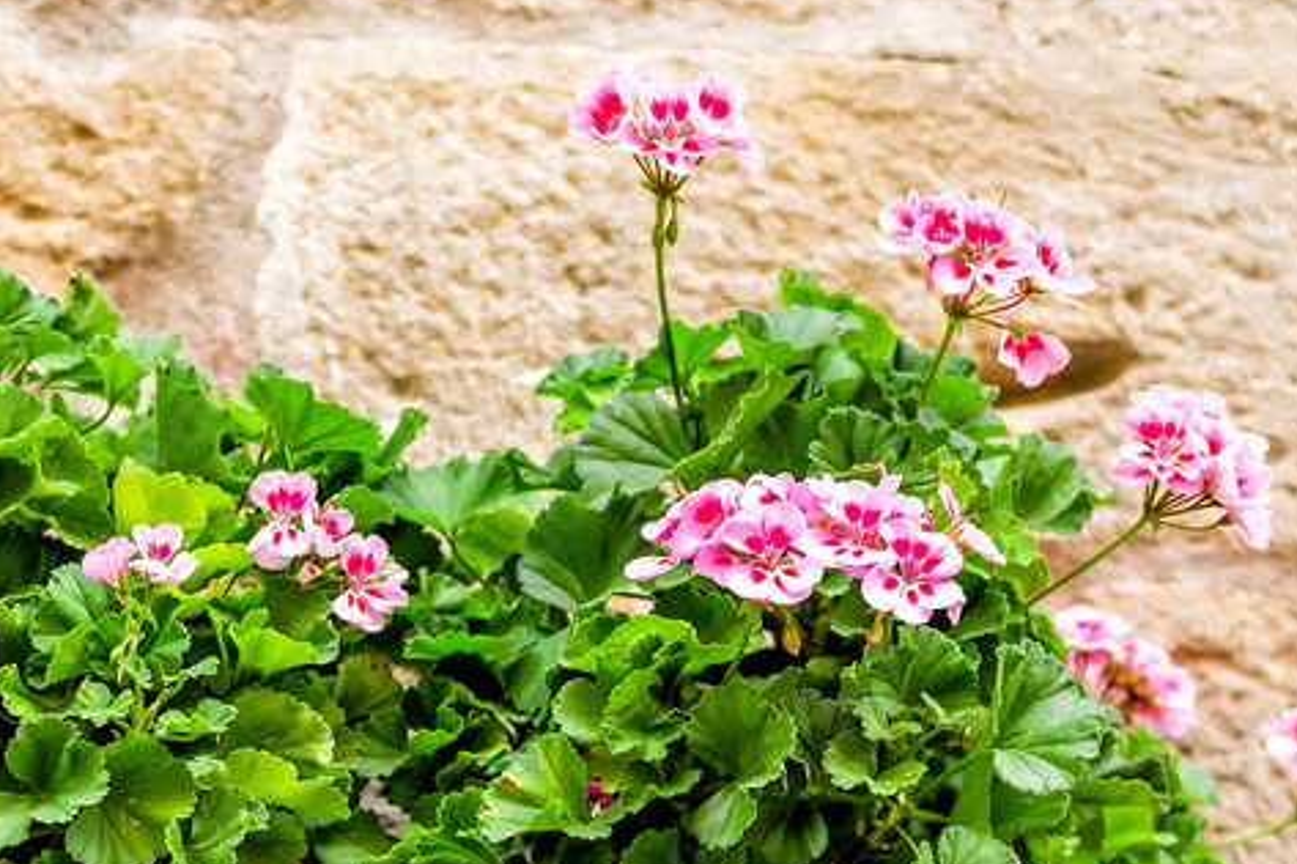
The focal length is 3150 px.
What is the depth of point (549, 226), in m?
1.26
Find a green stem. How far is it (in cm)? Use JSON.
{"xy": [667, 314], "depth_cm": 104.8}
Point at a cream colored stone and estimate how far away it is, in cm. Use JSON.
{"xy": [854, 135], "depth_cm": 127.4}
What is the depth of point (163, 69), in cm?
126.0
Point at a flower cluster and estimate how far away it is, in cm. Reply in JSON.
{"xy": [815, 541], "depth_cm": 97.2}
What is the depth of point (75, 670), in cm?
96.7
